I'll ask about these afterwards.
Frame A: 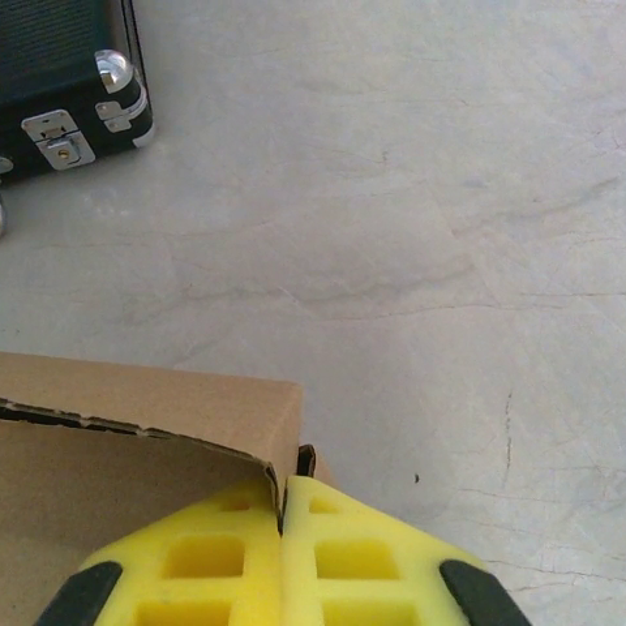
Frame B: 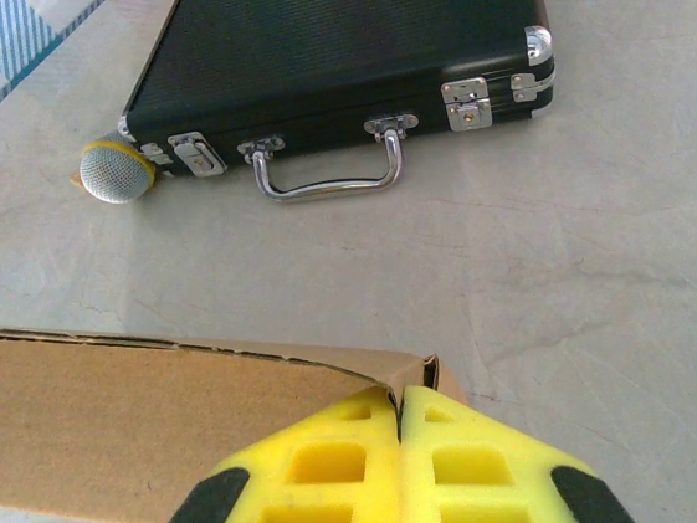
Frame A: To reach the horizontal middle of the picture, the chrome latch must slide right.
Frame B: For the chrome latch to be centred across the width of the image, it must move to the left.
